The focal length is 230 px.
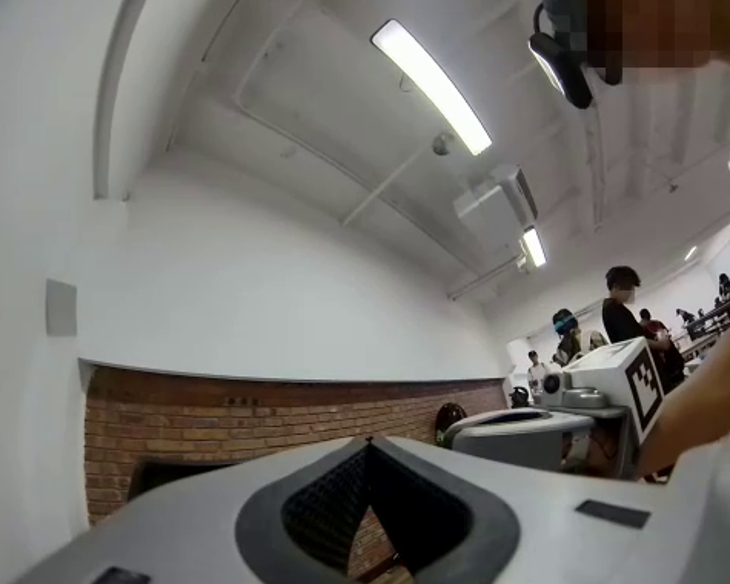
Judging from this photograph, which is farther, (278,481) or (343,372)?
(343,372)

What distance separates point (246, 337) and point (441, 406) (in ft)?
7.461

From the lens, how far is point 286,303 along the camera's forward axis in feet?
5.288

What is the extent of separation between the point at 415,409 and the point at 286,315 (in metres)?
1.595

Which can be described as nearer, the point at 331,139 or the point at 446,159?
the point at 331,139

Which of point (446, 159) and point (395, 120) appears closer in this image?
point (395, 120)

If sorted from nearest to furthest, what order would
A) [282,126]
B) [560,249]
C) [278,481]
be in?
[278,481]
[282,126]
[560,249]

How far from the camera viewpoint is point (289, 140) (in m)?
1.807

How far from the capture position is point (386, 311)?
242.2 cm

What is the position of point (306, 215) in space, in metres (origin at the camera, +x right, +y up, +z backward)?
(-0.581, 0.770, -2.261)

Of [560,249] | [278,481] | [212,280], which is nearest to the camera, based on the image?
[278,481]

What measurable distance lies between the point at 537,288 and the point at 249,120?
538.1 centimetres

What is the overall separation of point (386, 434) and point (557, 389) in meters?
1.947

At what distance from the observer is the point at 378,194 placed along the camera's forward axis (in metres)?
2.438

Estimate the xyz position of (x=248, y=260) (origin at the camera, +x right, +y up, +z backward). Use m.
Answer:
(-0.827, 0.237, -1.553)

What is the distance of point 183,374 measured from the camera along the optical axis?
0.951m

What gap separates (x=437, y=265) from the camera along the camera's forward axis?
3672mm

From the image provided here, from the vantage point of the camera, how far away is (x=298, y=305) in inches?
66.42

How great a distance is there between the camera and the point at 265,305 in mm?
1482

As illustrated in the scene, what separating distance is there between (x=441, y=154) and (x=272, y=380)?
2186 millimetres

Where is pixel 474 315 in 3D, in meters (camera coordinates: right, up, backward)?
(2.222, -0.453, -4.417)

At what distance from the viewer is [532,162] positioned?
248.8cm

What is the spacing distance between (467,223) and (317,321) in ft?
6.390
